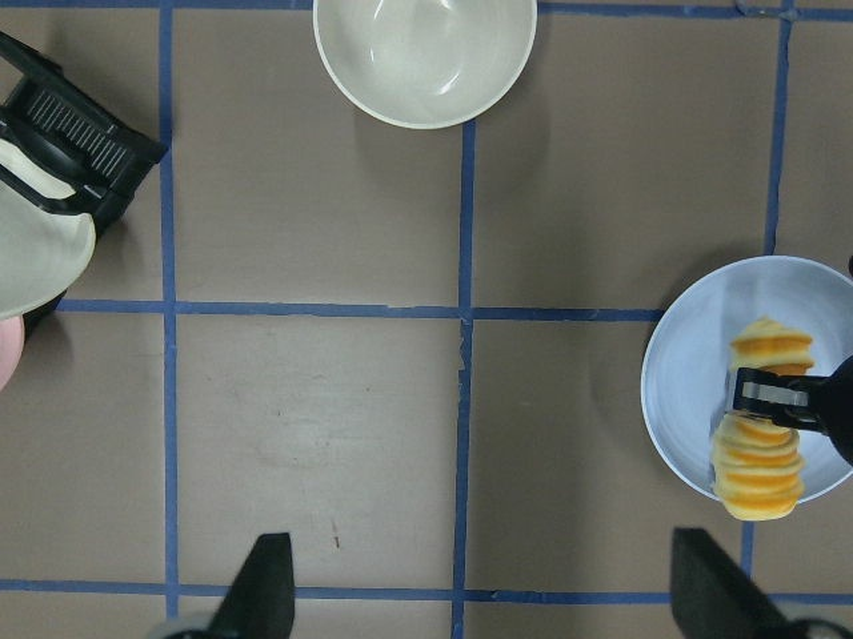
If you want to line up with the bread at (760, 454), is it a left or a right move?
right

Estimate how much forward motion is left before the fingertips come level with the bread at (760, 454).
about 0.289 m

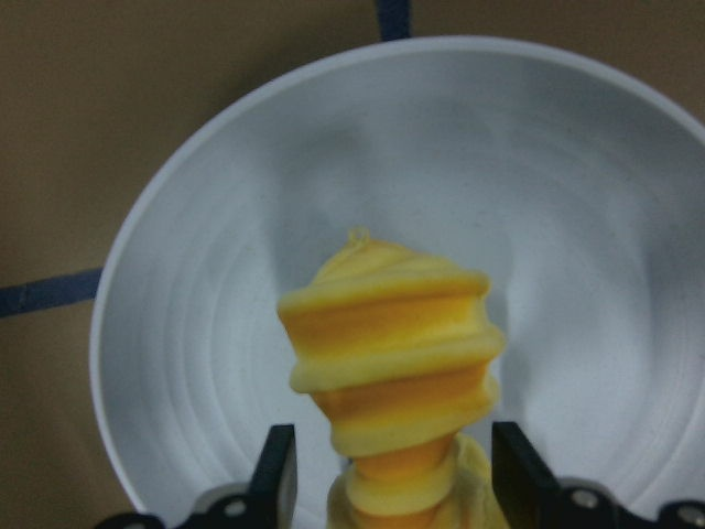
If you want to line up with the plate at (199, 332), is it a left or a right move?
left

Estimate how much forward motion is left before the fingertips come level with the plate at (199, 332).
about 0.012 m

